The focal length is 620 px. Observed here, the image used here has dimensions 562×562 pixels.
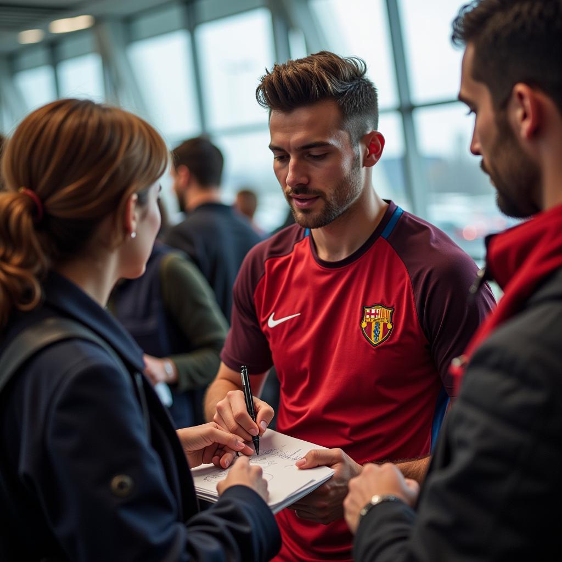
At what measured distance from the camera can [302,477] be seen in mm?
1390

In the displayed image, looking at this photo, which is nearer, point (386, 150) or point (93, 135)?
point (93, 135)

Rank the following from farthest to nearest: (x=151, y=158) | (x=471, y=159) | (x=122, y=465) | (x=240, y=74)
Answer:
(x=240, y=74) → (x=471, y=159) → (x=151, y=158) → (x=122, y=465)

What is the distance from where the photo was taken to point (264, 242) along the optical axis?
198 cm

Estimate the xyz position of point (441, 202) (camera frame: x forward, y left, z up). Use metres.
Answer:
(6.03, -1.55, 0.76)

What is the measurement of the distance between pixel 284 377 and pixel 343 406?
0.22 meters

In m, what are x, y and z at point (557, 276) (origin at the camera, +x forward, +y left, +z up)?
(0.90, -0.40, 0.01)

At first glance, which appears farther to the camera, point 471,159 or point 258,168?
point 258,168

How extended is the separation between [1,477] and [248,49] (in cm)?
675

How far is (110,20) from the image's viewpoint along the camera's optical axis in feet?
26.9

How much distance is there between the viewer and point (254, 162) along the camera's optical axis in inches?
295

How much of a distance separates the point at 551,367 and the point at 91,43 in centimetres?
915

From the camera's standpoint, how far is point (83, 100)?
3.87 feet

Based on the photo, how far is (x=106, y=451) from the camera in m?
0.97

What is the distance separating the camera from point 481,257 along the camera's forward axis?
18.3ft

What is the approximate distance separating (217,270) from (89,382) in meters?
2.33

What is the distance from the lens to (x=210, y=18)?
24.1 feet

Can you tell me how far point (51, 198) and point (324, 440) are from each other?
0.96 meters

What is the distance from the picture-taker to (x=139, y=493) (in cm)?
99

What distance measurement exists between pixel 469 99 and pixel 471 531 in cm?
72

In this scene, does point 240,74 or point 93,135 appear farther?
point 240,74

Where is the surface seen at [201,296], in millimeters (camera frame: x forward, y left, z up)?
(2611, 334, -63)

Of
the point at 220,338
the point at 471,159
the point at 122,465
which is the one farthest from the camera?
the point at 471,159
